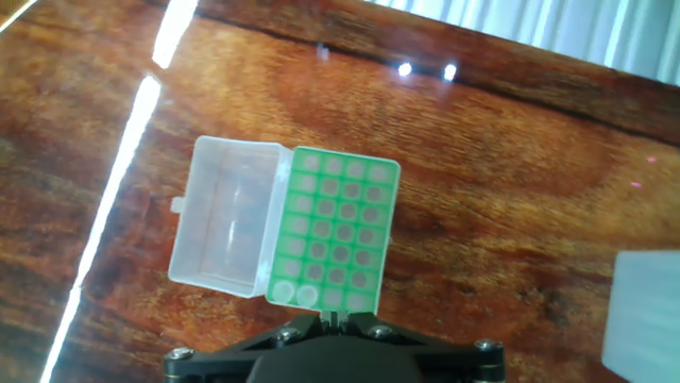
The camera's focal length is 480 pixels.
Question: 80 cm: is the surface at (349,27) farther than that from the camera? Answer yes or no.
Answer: No

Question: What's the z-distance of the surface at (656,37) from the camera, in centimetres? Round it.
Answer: Roughly 52 cm

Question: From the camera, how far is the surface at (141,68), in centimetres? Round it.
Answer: Roughly 52 cm

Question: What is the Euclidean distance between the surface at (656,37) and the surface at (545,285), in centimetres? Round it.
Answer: Roughly 30 cm

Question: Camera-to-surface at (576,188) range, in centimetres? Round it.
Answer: Roughly 51 cm

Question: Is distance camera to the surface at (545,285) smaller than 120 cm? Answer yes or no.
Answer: Yes

